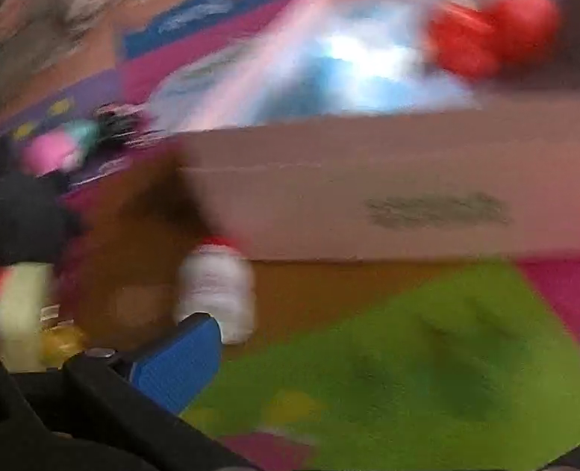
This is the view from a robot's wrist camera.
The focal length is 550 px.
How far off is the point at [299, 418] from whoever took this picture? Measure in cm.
roughly 18.2 cm
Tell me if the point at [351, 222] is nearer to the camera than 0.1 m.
no
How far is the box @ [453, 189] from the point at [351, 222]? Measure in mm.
roughly 44 mm
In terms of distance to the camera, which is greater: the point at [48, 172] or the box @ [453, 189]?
the point at [48, 172]
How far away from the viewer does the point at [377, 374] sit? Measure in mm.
roughly 186 mm
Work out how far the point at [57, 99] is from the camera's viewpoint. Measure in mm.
roughly 513 mm
